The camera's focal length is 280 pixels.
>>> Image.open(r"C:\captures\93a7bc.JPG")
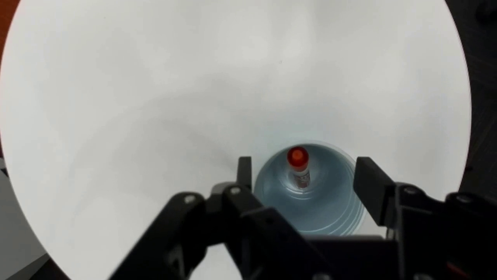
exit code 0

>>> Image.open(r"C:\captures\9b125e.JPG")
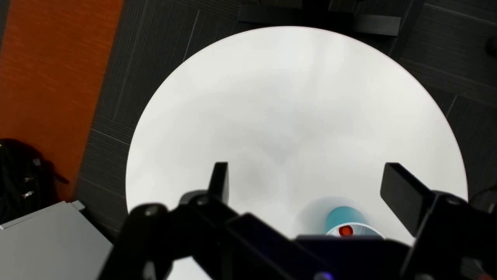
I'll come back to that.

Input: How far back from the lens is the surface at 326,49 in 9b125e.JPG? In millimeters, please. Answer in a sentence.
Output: The camera is 467 millimeters from the surface at 326,49 in 9b125e.JPG.
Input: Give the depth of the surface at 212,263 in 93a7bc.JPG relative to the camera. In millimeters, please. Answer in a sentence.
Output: It's 389 millimeters away.
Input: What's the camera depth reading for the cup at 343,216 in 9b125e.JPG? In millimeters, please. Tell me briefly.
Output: Somewhere near 440 millimeters.
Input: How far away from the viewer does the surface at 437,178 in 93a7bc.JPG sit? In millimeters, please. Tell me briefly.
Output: 345 millimeters.
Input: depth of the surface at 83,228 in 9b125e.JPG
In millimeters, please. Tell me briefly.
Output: About 1284 millimeters from the camera.
